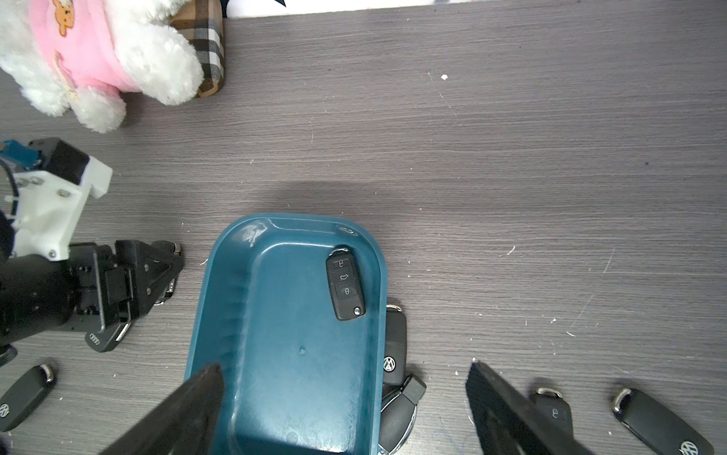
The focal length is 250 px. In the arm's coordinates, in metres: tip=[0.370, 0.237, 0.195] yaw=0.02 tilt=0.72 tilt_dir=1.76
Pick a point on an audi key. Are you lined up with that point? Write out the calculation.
Audi key: at (104, 341)
Where the gripper would land if lowered vertically: (376, 333)
Error right in the image ≈ -0.307 m
Error up in the image ≈ -0.021 m
Image right, in the arm's axes = (cos(yaw), sin(yaw)) = (cos(0.02), sin(0.02)) = (1.000, 0.020)
Image up, in the arm's axes = (-sin(yaw), cos(yaw)) = (-0.020, 1.000)
Move = error right × image right + error up × image up = -0.307 × (1.000, 0.020) + (-0.021) × (-0.020, 1.000) = (-0.307, -0.027) m
Goal = tip + move = (0.370, 0.237) + (-0.307, -0.027) = (0.063, 0.210) m
Length of the move = √((-0.307)² + (-0.027)²) = 0.308 m
Lined up (within 0.02 m)? 0.308 ≥ 0.02, so no
